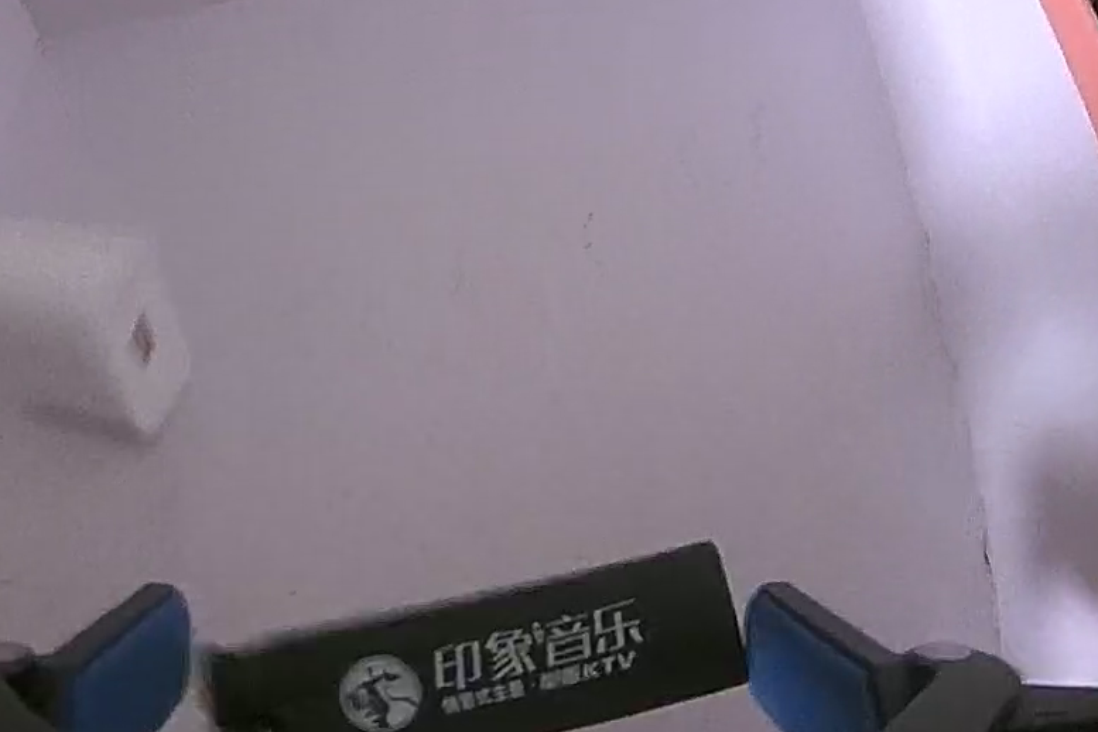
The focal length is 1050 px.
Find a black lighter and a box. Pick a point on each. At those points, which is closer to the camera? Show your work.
Black lighter: at (475, 669), depth ≈ 12.1 cm
Box: at (1018, 161), depth ≈ 18.5 cm
Depths: 12.1 < 18.5
Closer to the camera: black lighter
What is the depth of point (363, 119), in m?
0.288
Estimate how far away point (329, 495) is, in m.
0.240
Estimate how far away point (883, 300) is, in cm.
23.9
